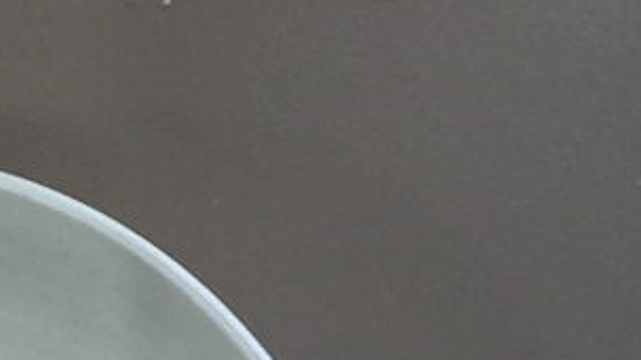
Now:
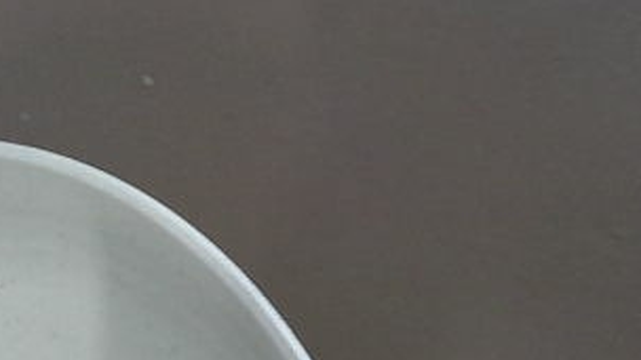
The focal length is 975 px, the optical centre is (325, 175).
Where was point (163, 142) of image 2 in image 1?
out of view
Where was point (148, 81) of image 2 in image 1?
out of view
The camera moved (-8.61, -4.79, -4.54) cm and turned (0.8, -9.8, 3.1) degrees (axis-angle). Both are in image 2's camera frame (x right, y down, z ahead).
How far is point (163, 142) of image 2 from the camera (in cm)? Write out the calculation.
Match in image 1: out of view, so can't triangulate
Depth: about 30.1 cm
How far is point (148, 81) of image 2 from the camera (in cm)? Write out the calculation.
Match in image 1: out of view, so can't triangulate
Depth: about 30.5 cm
